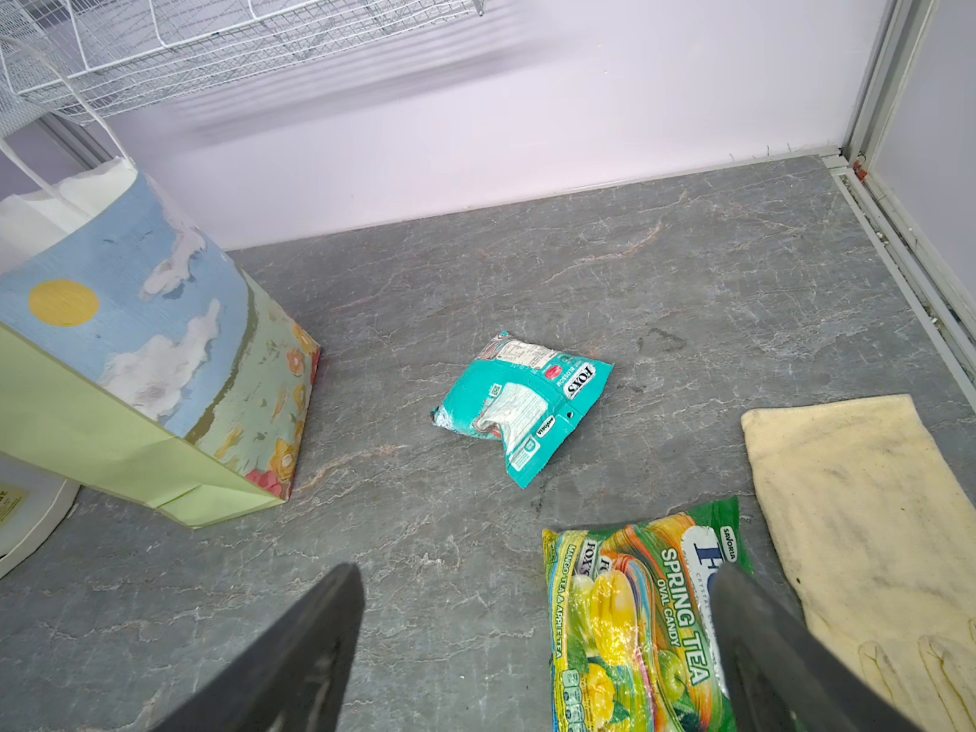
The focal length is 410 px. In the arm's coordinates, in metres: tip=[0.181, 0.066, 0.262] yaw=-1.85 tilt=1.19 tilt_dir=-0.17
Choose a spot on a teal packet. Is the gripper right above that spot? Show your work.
Teal packet: pixel (526, 390)
Spot straight below the gripper: (619, 677)
Offset right in the image ≈ -0.053 m
Offset up in the image ≈ 0.194 m
Image right, in the arm's axes = (cos(yaw), sin(yaw)) = (cos(-1.85), sin(-1.85)) = (-0.276, -0.961)
Image up, in the arm's axes = (-sin(yaw), cos(yaw)) = (0.961, -0.276)
Move = offset right × image right + offset up × image up = -0.053 × (-0.276, -0.961) + 0.194 × (0.961, -0.276) = (0.201, -0.003) m
Goal = tip + move = (0.181, 0.066) + (0.201, -0.003) = (0.382, 0.063) m
Length of the move = √(0.201² + (-0.003)²) = 0.201 m
Lined up (within 0.02 m)? 0.201 ≥ 0.02, so no
